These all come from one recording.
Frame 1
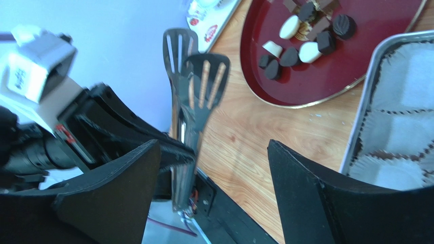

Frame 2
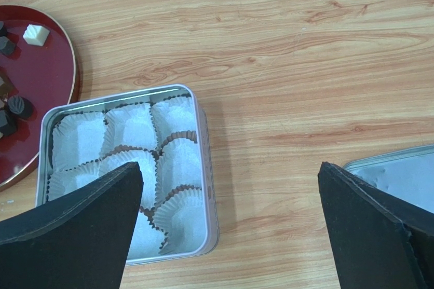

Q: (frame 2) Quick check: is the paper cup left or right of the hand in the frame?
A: Left
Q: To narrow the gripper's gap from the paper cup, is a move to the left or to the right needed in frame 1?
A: Right
